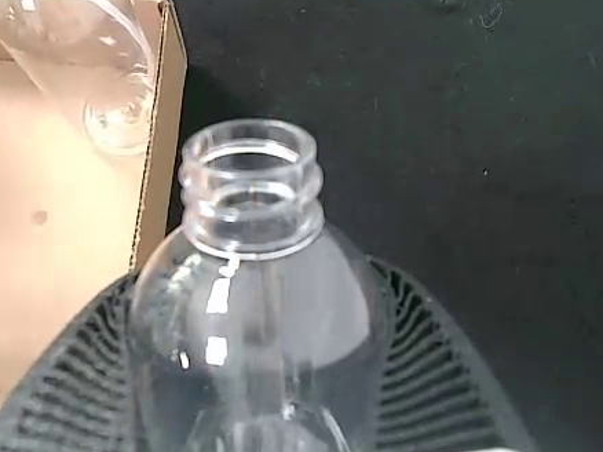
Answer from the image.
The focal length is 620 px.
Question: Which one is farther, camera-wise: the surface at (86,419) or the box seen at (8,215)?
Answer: box seen at (8,215)

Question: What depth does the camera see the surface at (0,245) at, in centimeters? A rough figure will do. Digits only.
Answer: 25

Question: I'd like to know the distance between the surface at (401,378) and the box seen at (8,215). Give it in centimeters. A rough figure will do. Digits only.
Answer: 20

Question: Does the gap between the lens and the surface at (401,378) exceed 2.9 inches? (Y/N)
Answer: Y

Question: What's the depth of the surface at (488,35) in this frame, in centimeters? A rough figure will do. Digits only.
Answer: 27

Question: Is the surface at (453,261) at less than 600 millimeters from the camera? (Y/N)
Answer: Y

